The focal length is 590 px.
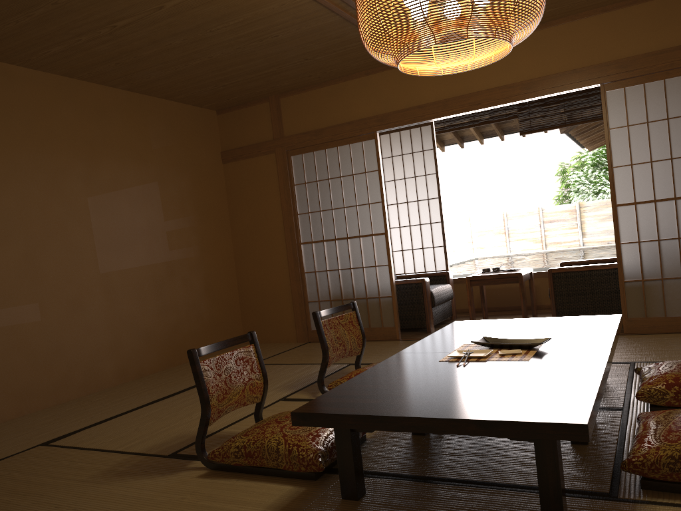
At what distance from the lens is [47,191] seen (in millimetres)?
4431

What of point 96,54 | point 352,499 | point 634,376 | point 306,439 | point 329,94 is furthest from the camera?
point 329,94

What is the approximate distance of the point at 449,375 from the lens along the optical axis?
2.39m

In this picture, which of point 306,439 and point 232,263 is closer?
point 306,439

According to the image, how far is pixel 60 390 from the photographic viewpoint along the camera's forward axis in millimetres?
4389

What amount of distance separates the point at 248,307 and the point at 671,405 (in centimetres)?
439

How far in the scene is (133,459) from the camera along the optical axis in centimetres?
290

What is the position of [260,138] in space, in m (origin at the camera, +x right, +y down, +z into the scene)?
(-0.82, -1.31, 6.02)

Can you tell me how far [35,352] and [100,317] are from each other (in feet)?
2.02

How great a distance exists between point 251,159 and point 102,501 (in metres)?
4.22

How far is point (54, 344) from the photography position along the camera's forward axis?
4381 millimetres

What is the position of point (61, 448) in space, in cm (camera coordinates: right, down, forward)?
(-153, 99, 323)

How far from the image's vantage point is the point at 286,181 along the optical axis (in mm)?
5906

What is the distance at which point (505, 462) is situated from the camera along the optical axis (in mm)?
2350

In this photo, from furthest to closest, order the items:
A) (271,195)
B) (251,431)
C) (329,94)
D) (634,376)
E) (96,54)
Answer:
(271,195) → (329,94) → (96,54) → (634,376) → (251,431)

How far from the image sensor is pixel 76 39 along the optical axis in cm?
395

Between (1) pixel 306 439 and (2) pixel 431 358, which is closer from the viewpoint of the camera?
(1) pixel 306 439

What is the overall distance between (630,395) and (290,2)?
120 inches

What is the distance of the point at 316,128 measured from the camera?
571 centimetres

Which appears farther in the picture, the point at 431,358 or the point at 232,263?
the point at 232,263

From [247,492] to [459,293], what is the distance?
4935mm

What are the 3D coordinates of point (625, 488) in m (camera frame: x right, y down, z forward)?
(0.97, 0.75, 2.01)

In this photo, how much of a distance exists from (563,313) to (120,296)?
3792 millimetres
